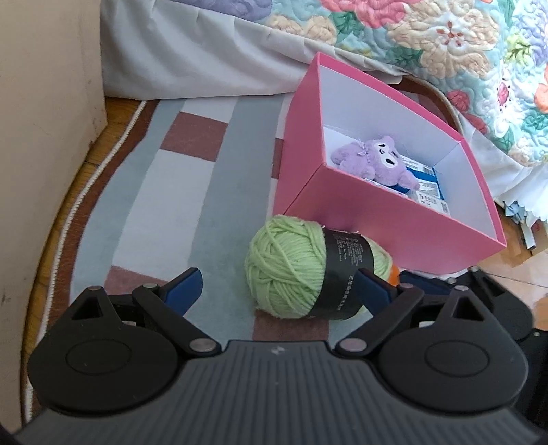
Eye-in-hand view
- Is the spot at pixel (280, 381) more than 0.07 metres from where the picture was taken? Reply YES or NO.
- NO
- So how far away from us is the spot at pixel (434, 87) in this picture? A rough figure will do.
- 0.32 metres
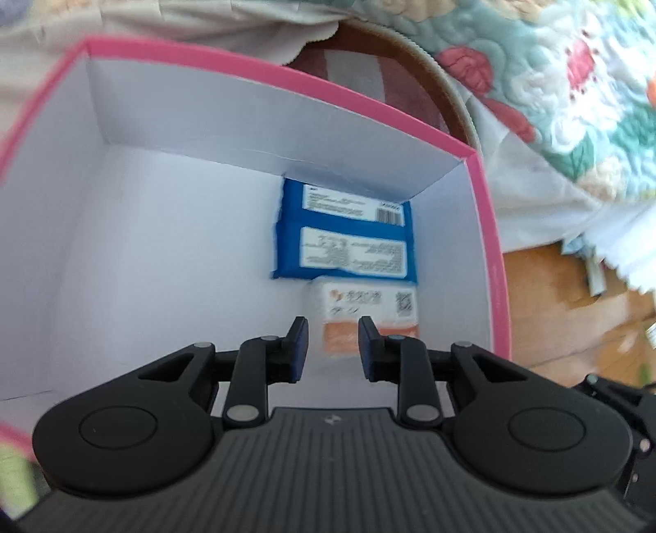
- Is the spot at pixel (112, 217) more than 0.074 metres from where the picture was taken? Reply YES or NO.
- YES
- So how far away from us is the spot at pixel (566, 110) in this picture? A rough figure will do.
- 0.16 metres
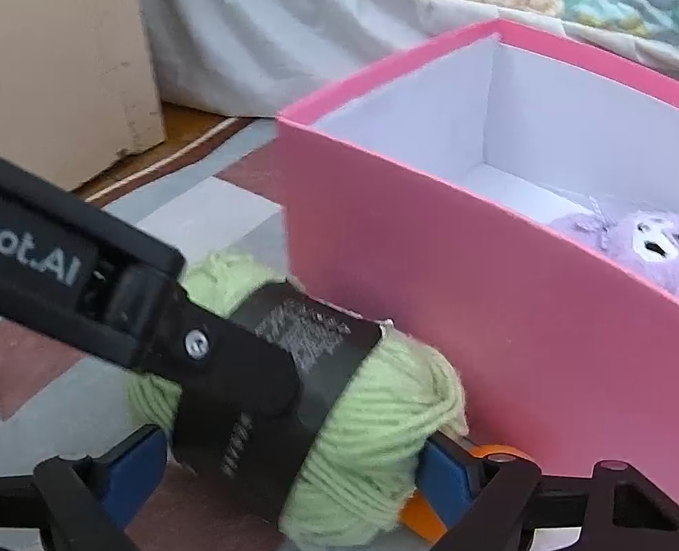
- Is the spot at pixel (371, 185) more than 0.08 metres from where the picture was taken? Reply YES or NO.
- YES
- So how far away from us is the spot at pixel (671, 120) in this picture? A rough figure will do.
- 0.24 metres
